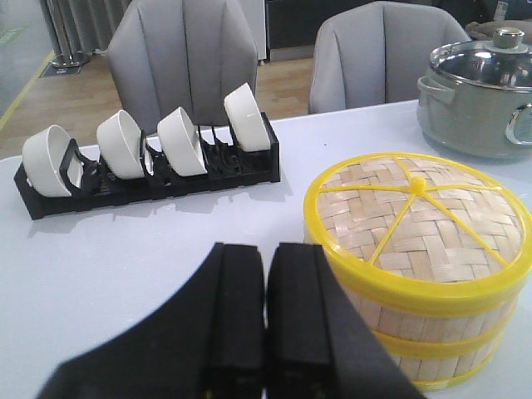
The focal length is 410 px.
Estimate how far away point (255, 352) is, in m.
0.073
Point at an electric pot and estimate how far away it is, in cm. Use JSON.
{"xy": [475, 86], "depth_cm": 65.7}
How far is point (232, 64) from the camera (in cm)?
138.4
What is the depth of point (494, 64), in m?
0.700
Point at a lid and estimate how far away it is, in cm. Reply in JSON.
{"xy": [394, 216], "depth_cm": 38.4}
